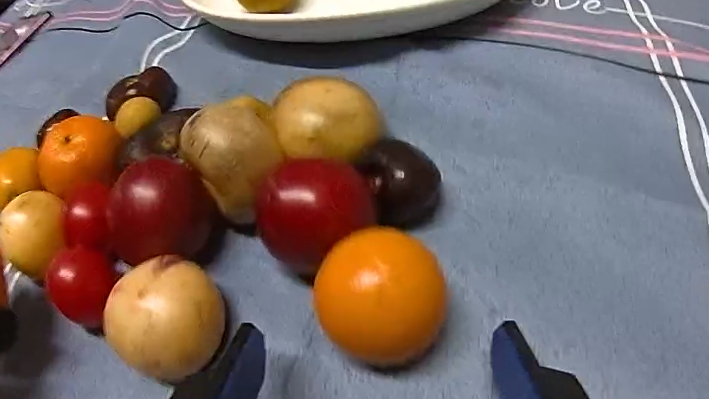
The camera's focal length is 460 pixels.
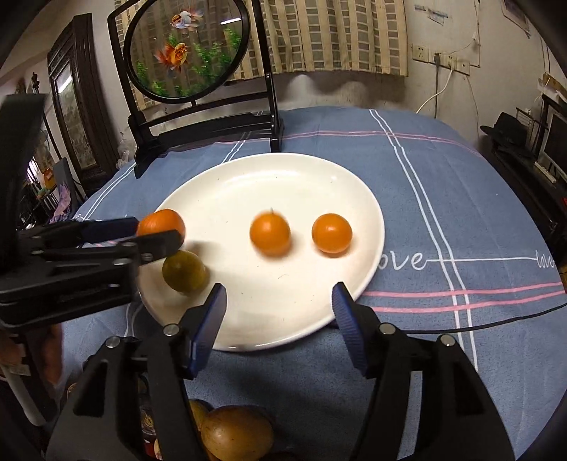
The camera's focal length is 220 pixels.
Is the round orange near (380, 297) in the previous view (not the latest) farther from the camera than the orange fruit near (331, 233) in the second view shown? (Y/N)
N
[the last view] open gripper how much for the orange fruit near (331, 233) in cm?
3.6
